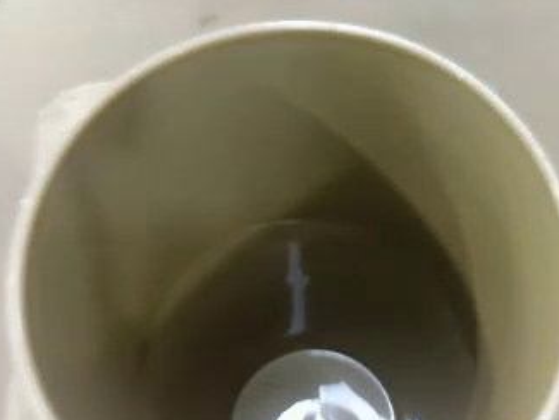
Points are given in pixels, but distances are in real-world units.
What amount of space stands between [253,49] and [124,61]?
1.443 ft

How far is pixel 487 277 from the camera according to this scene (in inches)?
4.74

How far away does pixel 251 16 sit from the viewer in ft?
1.726

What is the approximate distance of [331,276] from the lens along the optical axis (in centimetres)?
15.9

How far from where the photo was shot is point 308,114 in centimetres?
12.8

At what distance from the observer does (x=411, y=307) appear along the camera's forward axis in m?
0.150

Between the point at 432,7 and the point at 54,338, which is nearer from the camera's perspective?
the point at 54,338

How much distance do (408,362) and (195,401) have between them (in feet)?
0.180

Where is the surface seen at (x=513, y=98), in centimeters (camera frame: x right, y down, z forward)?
(17.8, -8.5, 44.9)

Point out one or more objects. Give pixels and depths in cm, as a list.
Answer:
- tan cup (300, 302): 16.4 cm

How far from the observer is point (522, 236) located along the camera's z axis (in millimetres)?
101

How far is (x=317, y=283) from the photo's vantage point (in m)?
0.161

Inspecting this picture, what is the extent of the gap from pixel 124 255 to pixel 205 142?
0.029m

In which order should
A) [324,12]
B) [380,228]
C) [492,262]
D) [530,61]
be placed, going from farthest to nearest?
[324,12] > [530,61] > [380,228] > [492,262]

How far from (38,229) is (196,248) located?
5.5cm

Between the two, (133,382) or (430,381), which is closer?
(133,382)

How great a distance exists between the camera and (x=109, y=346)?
0.118 m

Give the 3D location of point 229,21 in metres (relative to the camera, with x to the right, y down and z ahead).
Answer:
(-0.046, -0.163, 0.526)
